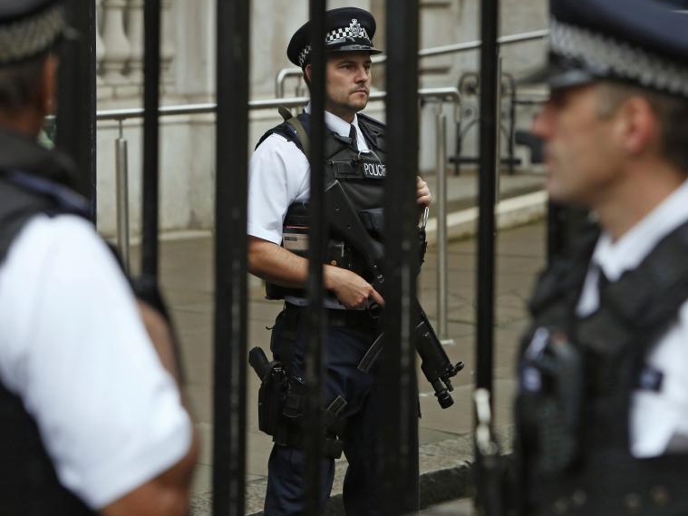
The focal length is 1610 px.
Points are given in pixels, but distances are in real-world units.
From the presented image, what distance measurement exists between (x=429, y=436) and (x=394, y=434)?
406 cm

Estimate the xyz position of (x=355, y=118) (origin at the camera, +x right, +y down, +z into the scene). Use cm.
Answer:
(4, -48, 552)

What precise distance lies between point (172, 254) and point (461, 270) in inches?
79.9

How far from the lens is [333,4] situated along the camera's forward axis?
1317 cm

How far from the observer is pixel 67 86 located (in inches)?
120

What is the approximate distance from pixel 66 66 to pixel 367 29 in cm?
284

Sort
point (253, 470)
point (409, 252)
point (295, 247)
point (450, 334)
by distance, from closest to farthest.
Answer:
point (409, 252)
point (295, 247)
point (253, 470)
point (450, 334)

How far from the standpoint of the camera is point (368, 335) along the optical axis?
521 cm

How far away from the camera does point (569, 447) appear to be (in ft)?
7.00

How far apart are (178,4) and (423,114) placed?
2909 millimetres

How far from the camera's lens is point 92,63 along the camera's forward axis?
11.1 ft

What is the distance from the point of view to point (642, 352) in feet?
6.87

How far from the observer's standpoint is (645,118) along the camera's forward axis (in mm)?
2195

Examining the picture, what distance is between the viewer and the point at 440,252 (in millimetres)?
8342

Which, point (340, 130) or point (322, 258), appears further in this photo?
point (340, 130)

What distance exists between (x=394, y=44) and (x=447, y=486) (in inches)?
146

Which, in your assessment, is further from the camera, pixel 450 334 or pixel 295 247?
pixel 450 334

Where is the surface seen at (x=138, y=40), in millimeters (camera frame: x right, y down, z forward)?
(-1574, -1664, 12325)

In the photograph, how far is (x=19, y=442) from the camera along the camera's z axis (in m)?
2.09

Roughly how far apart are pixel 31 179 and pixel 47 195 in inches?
1.6

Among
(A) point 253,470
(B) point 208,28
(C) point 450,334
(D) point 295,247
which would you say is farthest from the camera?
(B) point 208,28

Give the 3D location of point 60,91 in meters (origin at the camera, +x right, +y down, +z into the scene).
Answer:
(-0.54, -0.32, 3.05)
